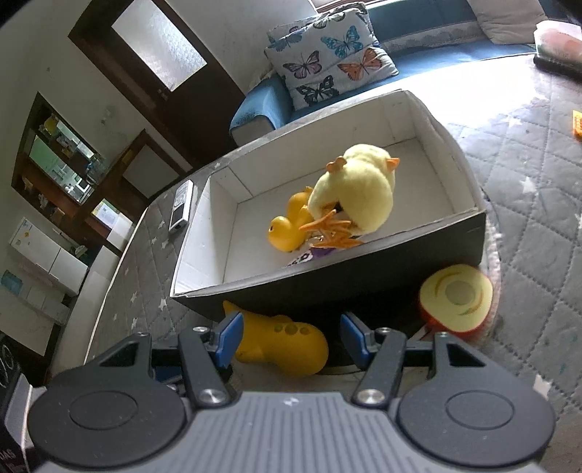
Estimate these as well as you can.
Checking the yellow rubber duck at pixel 287,229 against the spot at 148,187, the one with less depth is the yellow rubber duck at pixel 287,229.
From the viewpoint of this photo, the spot at 358,247 is 17cm away.
Between the remote at pixel 180,206 and the spot at 362,447, the greater distance from the camera belongs to the remote at pixel 180,206.
From the yellow rubber duck at pixel 287,229 to the plush yellow chick at pixel 357,193 it is 11cm.
The distance between the camera and the yellow rubber toy at pixel 287,342 comes out to 19cm.
The distance from the yellow rubber toy at pixel 287,342 to the remote at pixel 180,206 is 43cm.
Of the plush yellow chick at pixel 357,193 and the spot at 140,96, the shallower in depth is the plush yellow chick at pixel 357,193.
